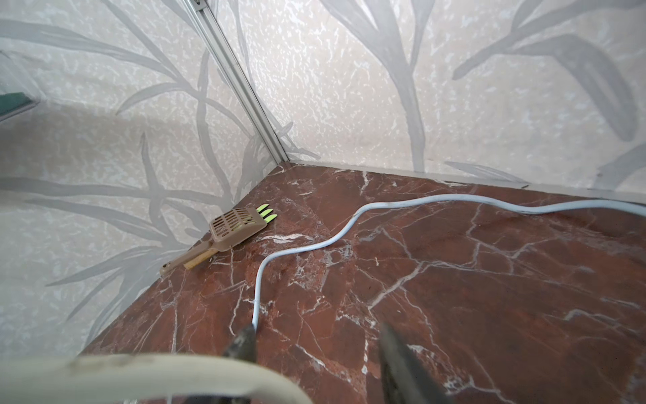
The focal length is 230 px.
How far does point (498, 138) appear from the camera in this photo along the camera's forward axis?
293 millimetres

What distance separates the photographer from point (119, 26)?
407mm

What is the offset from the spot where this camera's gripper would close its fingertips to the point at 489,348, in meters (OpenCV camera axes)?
(0.145, 0.062, 0.094)

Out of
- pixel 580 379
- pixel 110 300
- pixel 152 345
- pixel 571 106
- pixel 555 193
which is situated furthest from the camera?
pixel 110 300

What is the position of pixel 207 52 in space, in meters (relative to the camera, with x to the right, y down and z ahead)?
(-0.240, -0.313, 0.503)

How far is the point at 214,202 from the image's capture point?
0.573 m

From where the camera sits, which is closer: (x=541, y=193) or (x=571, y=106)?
(x=571, y=106)

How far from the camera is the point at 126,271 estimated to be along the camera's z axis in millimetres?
476

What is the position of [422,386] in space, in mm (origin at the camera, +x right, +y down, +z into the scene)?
(28, 45, 59)

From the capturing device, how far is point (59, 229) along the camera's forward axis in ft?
1.316

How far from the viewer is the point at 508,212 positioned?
0.866ft

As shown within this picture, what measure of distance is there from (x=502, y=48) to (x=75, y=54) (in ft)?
2.040

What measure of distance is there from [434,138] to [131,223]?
59.3 centimetres

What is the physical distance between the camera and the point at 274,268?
0.357 meters

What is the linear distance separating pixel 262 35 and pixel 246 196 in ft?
1.060

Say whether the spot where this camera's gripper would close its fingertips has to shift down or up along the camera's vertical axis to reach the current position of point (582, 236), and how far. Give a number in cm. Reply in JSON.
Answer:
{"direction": "up", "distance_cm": 2.2}

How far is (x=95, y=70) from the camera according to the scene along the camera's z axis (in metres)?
0.397

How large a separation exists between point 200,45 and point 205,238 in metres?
0.394

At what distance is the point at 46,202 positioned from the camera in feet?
1.266

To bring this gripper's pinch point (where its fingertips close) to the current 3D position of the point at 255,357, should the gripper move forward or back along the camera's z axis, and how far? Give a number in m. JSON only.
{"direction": "back", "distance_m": 0.018}

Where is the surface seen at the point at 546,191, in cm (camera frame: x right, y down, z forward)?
(28.2, -1.4, 27.6)

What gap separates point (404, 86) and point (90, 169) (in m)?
0.558

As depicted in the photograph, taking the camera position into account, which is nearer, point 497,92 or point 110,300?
point 497,92

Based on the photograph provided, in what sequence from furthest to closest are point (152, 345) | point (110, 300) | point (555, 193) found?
point (110, 300)
point (152, 345)
point (555, 193)

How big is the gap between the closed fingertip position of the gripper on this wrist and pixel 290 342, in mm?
197

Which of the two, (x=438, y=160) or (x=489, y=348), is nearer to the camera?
(x=489, y=348)

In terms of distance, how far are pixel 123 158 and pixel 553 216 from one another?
2.190 feet
